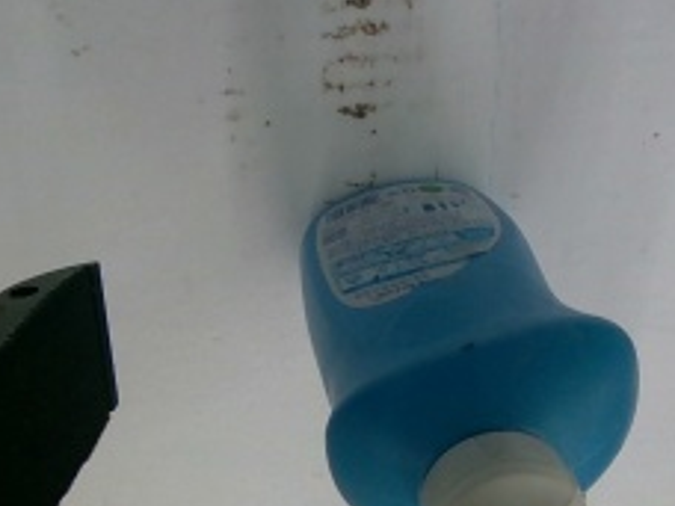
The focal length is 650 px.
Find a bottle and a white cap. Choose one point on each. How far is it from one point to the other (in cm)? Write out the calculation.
Bottle: pixel (481, 380), depth ~ 14.5 cm
White cap: pixel (501, 495), depth ~ 12.2 cm
Offset in the image plane ~ 1.7 cm
Depth offset = 14.5 - 12.2 = 2.3 cm
Distance = sqrt(offset in the image plane**2 + depth offset**2) = sqrt(1.7**2 + 2.3**2) = 2.9 cm
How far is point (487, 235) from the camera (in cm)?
22.9
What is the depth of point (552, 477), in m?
0.125
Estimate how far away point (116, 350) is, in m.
0.314
